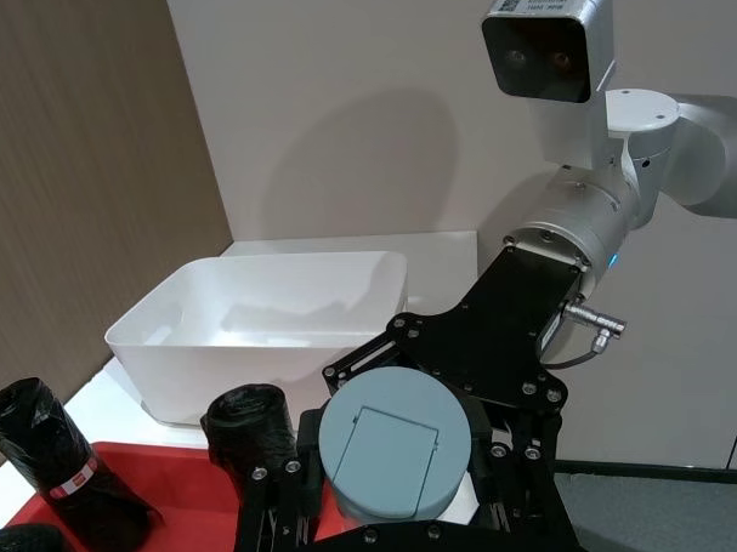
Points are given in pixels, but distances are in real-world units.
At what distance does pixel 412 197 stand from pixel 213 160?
0.383 metres

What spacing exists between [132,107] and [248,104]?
7.94 inches

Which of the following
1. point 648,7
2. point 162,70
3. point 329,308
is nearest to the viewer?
point 329,308

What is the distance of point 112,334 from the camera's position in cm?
48.4

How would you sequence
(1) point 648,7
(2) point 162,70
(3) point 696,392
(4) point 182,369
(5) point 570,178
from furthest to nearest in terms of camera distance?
(3) point 696,392
(2) point 162,70
(1) point 648,7
(4) point 182,369
(5) point 570,178

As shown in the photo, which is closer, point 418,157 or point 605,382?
point 418,157

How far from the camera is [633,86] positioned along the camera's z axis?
74.2 centimetres

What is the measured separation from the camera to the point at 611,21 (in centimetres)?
17.4

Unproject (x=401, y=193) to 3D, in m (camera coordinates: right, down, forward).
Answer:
(0.060, -0.152, 0.877)

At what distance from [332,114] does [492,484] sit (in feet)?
2.512

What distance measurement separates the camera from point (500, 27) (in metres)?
0.179

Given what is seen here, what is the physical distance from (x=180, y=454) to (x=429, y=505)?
0.305 metres

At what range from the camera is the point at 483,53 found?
0.746 meters

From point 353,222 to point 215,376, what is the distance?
1.683ft

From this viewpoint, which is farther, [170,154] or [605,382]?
[605,382]

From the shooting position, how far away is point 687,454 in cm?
110.0

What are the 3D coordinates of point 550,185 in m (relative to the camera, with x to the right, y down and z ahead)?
(0.109, -0.055, 0.283)

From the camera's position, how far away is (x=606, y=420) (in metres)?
1.087

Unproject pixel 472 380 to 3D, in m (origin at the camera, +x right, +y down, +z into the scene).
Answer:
(0.045, 0.045, 0.206)

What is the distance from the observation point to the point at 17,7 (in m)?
0.529

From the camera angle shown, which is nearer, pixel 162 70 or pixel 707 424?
pixel 162 70

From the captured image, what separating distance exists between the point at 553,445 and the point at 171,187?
75.7 centimetres

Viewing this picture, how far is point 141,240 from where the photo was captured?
0.722 metres
